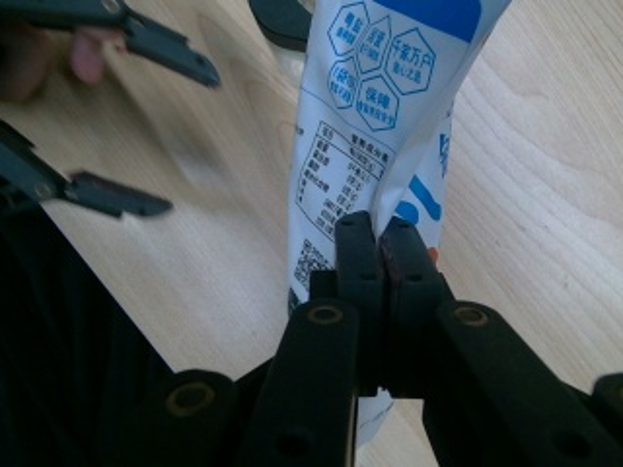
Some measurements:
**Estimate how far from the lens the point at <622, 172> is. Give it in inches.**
9.0 in from the camera.

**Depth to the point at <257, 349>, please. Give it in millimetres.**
Close to 248 mm.

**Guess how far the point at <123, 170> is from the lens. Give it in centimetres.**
Approximately 24.6 cm.

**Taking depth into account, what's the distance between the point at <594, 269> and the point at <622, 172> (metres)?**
~0.057 m

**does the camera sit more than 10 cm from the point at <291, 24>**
yes

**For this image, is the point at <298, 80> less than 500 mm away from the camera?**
yes

